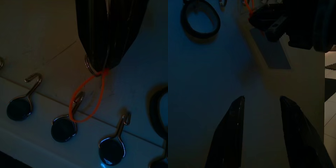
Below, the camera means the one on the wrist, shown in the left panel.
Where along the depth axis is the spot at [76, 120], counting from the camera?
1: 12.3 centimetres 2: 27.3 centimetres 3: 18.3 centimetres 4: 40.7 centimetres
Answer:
1: 12.3 centimetres
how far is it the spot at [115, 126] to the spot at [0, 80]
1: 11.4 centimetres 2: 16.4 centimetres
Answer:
1: 11.4 centimetres
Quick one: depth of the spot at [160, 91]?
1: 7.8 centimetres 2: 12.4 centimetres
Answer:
2: 12.4 centimetres
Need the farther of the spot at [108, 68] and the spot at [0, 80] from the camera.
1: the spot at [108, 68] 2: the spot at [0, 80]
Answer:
2: the spot at [0, 80]
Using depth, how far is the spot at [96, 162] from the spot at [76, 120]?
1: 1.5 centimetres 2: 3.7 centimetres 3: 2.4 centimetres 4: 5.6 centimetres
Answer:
2: 3.7 centimetres
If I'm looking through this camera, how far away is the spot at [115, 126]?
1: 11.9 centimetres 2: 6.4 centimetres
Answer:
1: 11.9 centimetres
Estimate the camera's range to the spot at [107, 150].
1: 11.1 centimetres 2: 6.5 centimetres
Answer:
1: 11.1 centimetres
